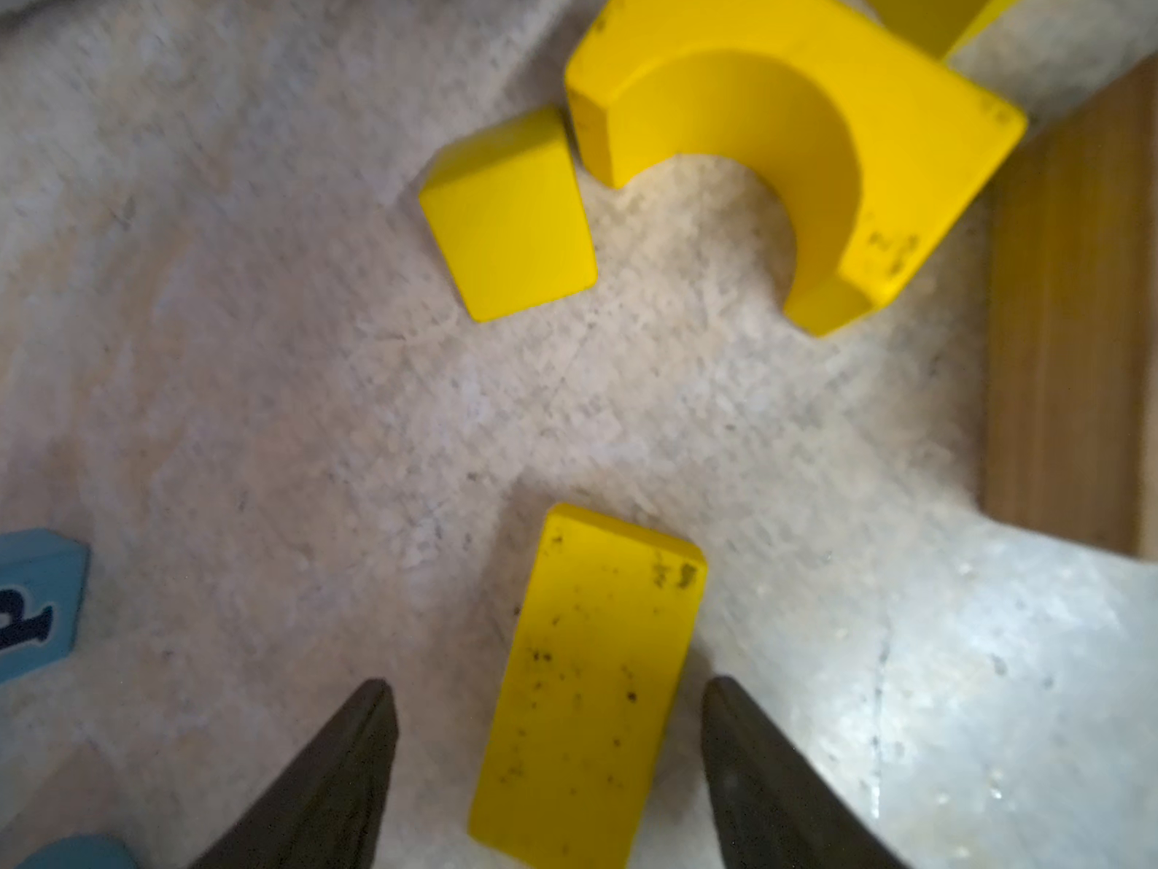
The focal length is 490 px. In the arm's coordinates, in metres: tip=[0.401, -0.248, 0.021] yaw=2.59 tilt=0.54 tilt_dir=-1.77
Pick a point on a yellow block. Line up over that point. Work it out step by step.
Yellow block: at (617, 584)
Spot straight below the gripper: (544, 704)
Offset right in the picture ≈ 0.014 m
Offset up in the picture ≈ 0.023 m
Picture right, in the arm's axes = (cos(yaw), sin(yaw)) = (cos(2.59), sin(2.59)) = (-0.852, 0.524)
Picture up, in the arm's axes = (-sin(yaw), cos(yaw)) = (-0.524, -0.852)
Move = offset right * picture right + offset up * picture up = 0.014 * (-0.852, 0.524) + 0.023 * (-0.524, -0.852) = (-0.024, -0.012) m
New position = tip + move = (0.401, -0.248) + (-0.024, -0.012) = (0.377, -0.260) m
Distance to move = sqrt((-0.024)^2 + (-0.012)^2) = 0.027 m
Lined up before the move (within 0.02 m)? 0.027 >= 0.02, so no
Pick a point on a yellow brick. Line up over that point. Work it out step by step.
Yellow brick: at (772, 82)
Spot straight below the gripper: (544, 704)
Offset right in the picture ≈ 0.039 m
Offset up in the picture ≈ 0.098 m
Picture right, in the arm's axes = (cos(yaw), sin(yaw)) = (cos(2.59), sin(2.59)) = (-0.852, 0.524)
Picture up, in the arm's axes = (-sin(yaw), cos(yaw)) = (-0.524, -0.852)
Move = offset right * picture right + offset up * picture up = 0.039 * (-0.852, 0.524) + 0.098 * (-0.524, -0.852) = (-0.085, -0.063) m
New position = tip + move = (0.401, -0.248) + (-0.085, -0.063) = (0.316, -0.311) m
Distance to move = sqrt((-0.085)^2 + (-0.063)^2) = 0.106 m
Lined up before the move (within 0.02 m)? 0.106 >= 0.02, so no
